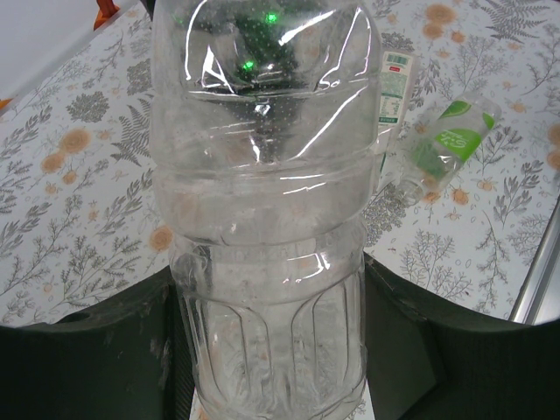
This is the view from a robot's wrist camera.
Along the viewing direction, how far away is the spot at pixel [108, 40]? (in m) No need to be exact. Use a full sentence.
The z-distance from the camera to the spot at pixel [108, 40] is 0.55 m.
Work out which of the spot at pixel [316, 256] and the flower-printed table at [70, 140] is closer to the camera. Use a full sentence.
Out of the spot at pixel [316, 256] and the flower-printed table at [70, 140], closest to the camera is the spot at pixel [316, 256].
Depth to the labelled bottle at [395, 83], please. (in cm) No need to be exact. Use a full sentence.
In camera coordinates, the labelled bottle at [395, 83] has a depth of 41 cm.
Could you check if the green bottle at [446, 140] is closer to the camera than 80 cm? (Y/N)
Y
